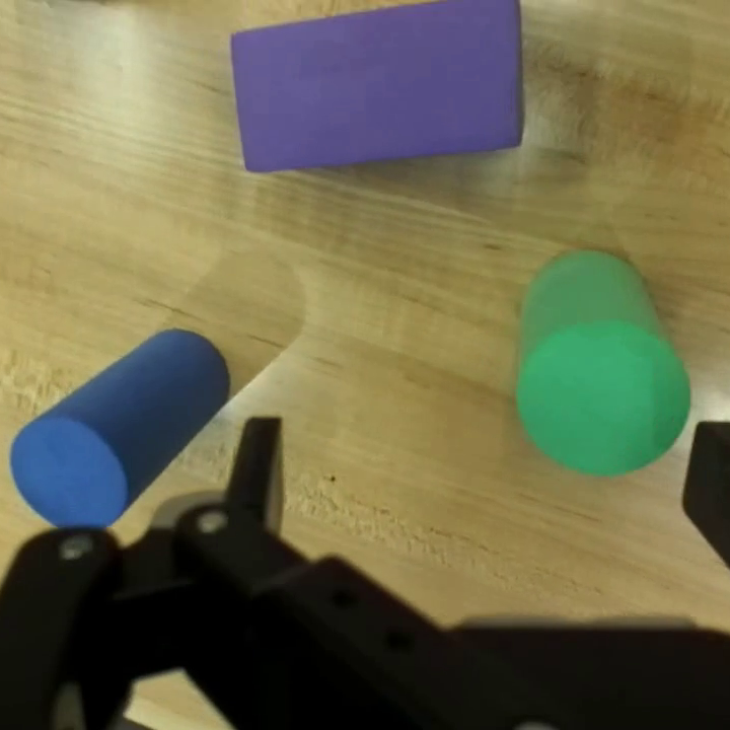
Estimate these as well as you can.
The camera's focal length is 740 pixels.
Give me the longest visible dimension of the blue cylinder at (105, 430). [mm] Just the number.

85

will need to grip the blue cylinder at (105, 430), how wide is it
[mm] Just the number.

36

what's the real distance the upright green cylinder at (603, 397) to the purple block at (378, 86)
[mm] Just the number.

97

